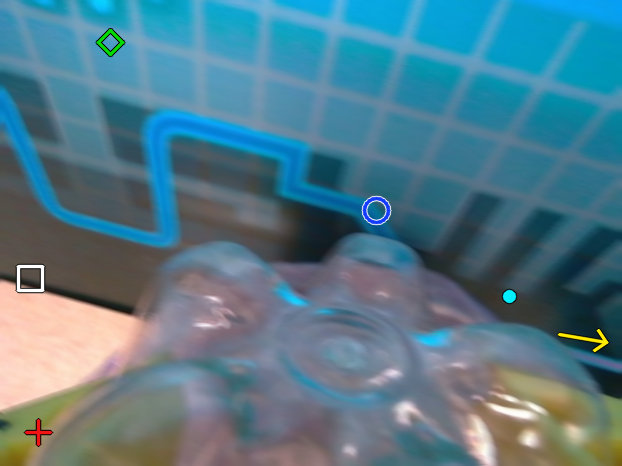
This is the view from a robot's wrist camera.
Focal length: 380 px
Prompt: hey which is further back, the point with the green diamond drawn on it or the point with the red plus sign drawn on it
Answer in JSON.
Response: {"estimate": "point with the green diamond drawn on it"}

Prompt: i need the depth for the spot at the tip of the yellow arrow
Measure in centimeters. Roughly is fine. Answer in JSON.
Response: {"estimate_cm": 34}

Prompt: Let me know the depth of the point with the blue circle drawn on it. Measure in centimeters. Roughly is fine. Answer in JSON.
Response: {"estimate_cm": 28}

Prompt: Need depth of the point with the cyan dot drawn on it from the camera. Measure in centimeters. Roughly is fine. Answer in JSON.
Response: {"estimate_cm": 32}

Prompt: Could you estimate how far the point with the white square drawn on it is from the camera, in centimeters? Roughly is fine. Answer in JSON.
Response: {"estimate_cm": 46}

